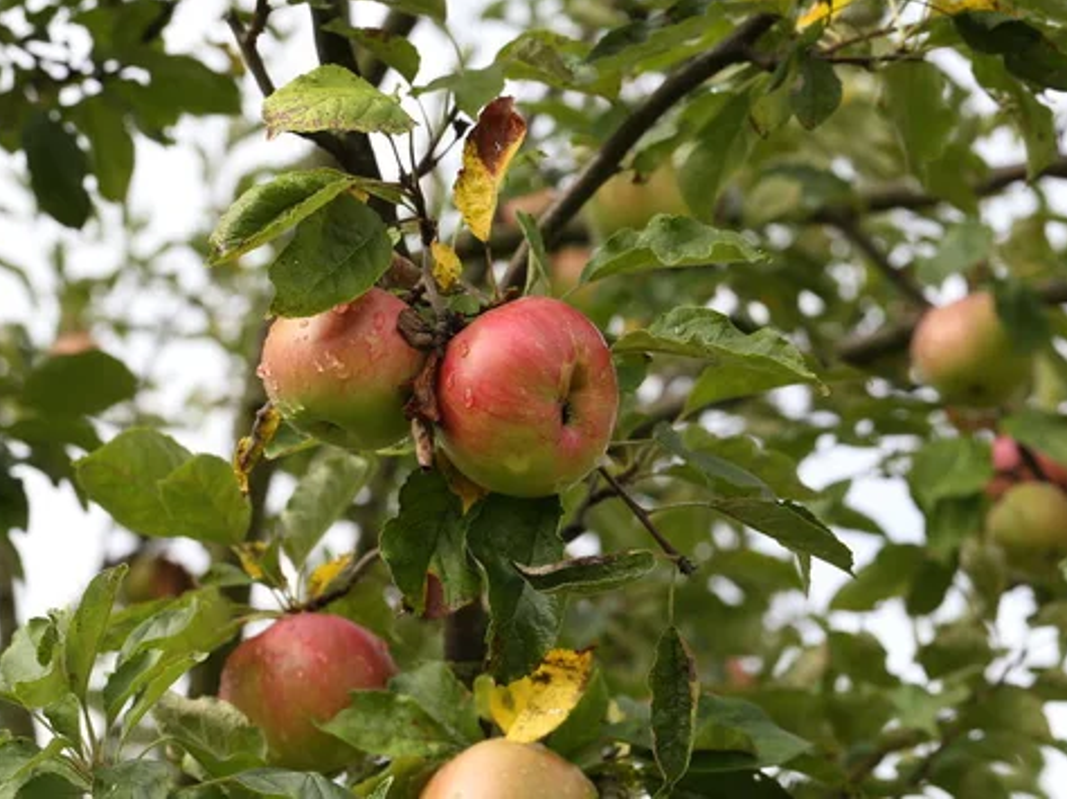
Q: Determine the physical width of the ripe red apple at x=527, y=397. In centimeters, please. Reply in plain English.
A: Edge to edge, the ripe red apple at x=527, y=397 spans 7.3 centimeters.
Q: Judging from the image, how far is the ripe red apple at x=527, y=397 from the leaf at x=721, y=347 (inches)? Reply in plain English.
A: A string stretched from the ripe red apple at x=527, y=397 to the leaf at x=721, y=347 would measure 3.0 inches.
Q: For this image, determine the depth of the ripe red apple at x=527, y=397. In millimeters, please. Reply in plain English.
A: Seen from the camera, the ripe red apple at x=527, y=397 lies at a depth of 854 millimeters.
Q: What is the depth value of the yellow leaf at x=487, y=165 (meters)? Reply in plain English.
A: Along the camera's viewing axis, the yellow leaf at x=487, y=165 is 0.924 meters out.
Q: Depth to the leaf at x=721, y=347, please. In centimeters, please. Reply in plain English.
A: Looking through the camera, the leaf at x=721, y=347 is about 87.2 centimeters away.
